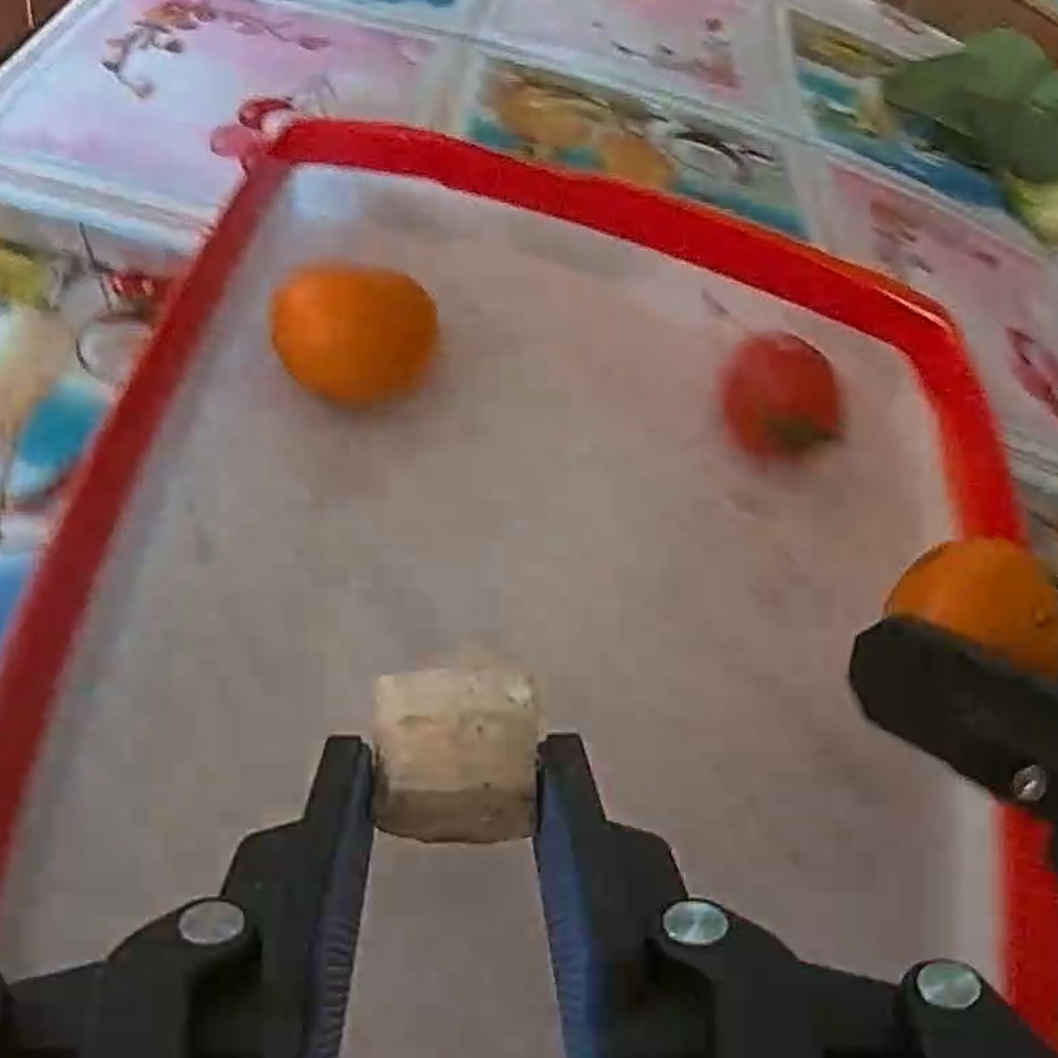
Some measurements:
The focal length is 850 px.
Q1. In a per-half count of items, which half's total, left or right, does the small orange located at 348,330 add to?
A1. left

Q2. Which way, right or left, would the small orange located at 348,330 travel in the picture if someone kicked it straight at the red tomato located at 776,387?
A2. right

